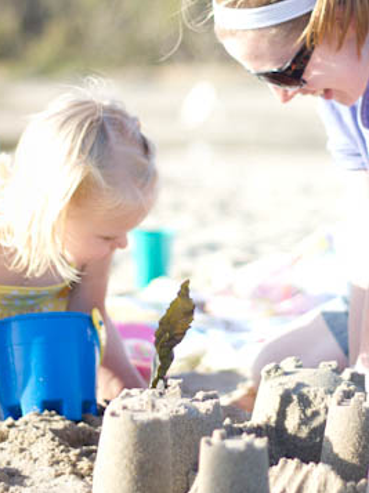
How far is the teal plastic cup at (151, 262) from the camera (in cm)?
400.8
